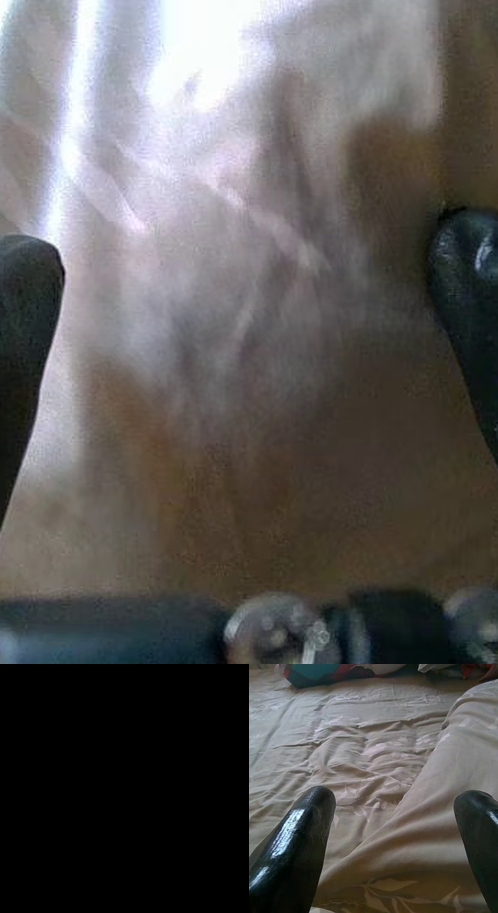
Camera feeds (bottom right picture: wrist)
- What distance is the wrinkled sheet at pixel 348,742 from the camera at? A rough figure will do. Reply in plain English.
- Its depth is about 57 cm.
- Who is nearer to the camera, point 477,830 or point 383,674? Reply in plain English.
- Point 477,830, I think.
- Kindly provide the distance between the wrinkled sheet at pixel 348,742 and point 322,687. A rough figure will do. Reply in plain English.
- They're about 49 cm apart.
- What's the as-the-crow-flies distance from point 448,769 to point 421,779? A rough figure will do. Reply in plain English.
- roughly 4 cm
